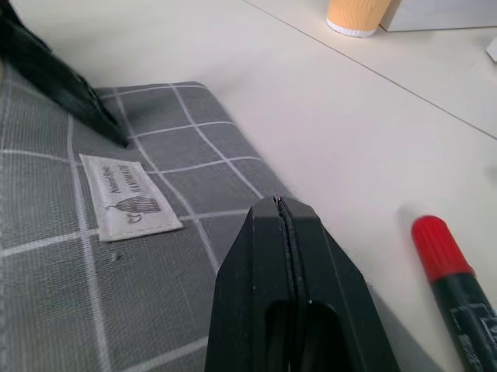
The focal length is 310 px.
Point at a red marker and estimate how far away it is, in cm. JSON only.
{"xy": [450, 280], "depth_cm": 13.7}
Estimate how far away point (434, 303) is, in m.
0.140
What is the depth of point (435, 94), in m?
0.259
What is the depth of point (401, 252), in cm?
15.5
